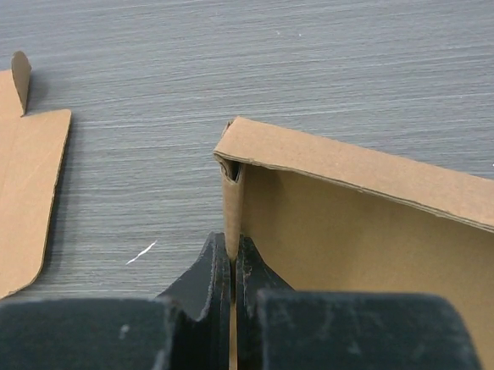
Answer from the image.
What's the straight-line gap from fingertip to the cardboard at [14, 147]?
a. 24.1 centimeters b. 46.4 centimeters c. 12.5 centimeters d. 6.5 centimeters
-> a.
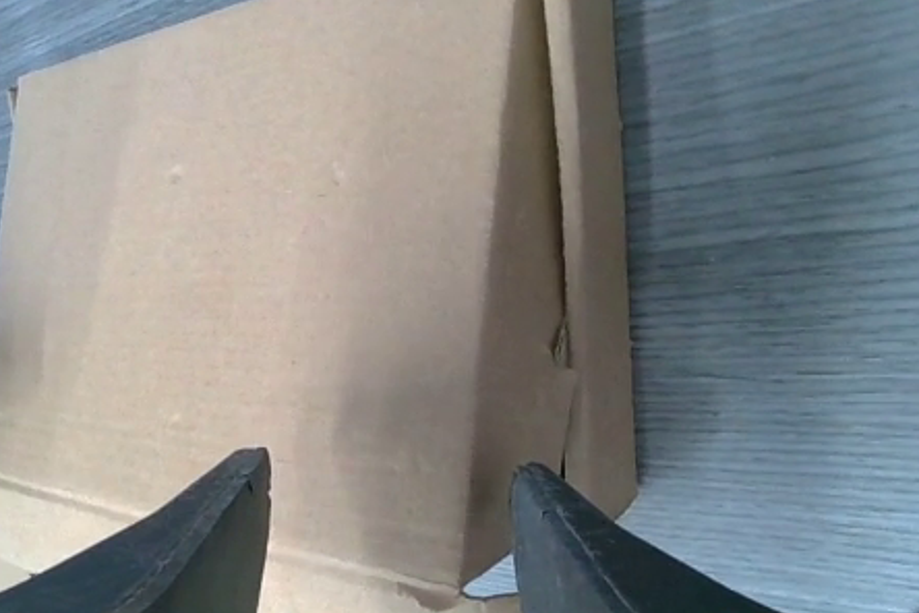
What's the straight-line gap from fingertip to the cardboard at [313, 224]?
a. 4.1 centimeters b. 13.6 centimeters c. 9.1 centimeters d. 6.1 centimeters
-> d.
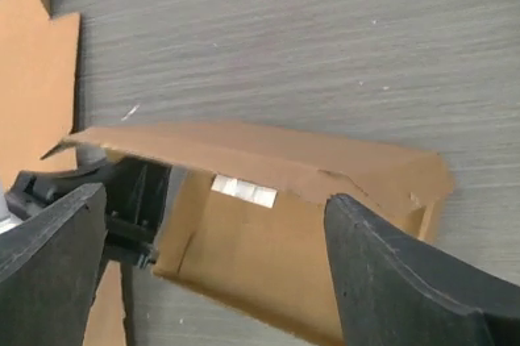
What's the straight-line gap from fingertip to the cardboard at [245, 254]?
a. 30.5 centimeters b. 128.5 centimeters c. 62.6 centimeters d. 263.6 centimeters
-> a.
